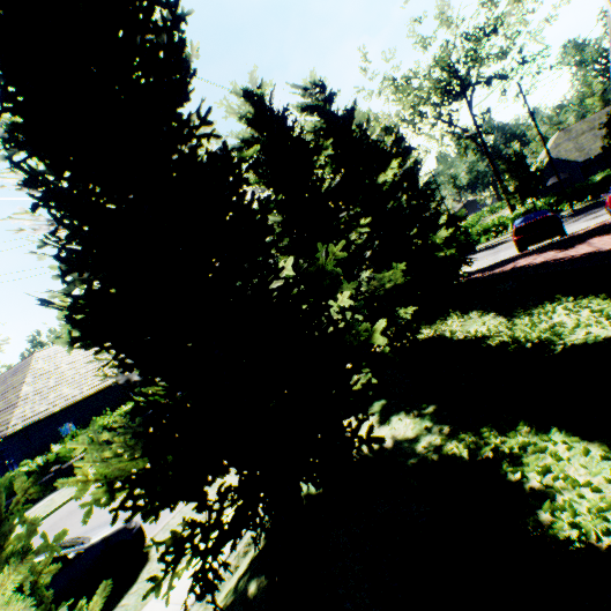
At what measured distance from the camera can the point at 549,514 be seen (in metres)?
3.83

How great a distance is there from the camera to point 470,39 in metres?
35.5

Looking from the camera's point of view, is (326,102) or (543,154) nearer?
(326,102)

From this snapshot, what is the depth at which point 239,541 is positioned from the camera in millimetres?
7362

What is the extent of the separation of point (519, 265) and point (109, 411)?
22947 millimetres

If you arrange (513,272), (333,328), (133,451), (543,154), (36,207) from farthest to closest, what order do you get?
(543,154)
(513,272)
(333,328)
(133,451)
(36,207)

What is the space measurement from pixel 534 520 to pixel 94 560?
815 centimetres

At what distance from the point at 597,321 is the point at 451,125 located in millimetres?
41661

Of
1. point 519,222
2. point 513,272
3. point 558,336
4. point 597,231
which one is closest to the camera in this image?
point 558,336

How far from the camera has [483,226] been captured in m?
39.1

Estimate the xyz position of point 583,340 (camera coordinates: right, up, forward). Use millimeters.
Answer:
(4833, -592, 6756)

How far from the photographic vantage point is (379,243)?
14881mm

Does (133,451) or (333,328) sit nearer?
(133,451)

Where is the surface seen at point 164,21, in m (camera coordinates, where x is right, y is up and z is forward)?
(-2.04, 4.10, 5.17)

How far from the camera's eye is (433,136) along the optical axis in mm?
45078

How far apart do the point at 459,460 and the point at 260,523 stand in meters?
3.06

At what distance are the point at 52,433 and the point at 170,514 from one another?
51.5 ft

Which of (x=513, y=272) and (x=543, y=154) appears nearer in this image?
(x=513, y=272)

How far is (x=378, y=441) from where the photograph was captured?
14.3 ft

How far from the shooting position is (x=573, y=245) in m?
12.2

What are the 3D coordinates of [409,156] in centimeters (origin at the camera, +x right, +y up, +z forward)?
(691, 1008, 2521)

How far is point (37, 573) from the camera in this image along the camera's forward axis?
145 inches

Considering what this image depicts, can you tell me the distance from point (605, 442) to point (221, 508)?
5.08 meters
